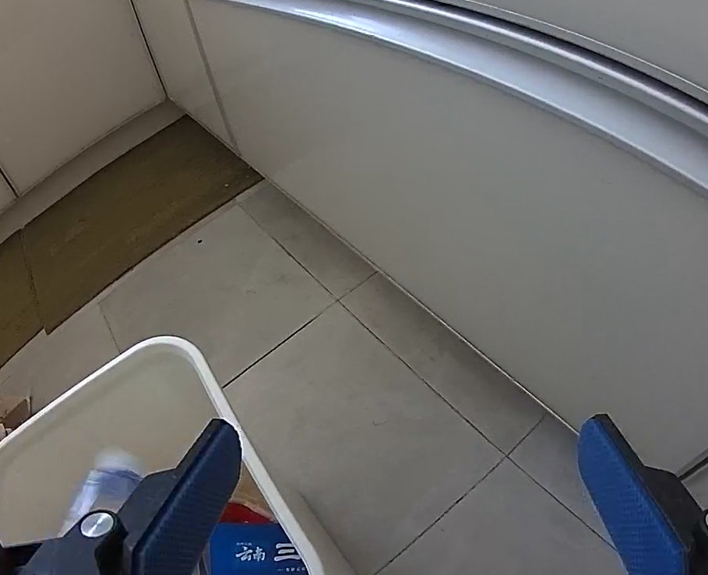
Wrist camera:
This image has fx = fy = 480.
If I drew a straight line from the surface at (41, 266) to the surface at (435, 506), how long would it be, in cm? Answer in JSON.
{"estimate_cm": 84.5}
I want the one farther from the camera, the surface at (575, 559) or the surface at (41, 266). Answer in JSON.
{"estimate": "surface at (41, 266)"}
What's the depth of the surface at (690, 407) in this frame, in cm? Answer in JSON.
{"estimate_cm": 24.2}
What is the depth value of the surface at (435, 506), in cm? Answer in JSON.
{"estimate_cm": 45.5}
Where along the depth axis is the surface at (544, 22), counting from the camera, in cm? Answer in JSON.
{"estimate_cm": 18.6}
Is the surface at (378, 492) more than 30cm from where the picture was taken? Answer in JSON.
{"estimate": true}
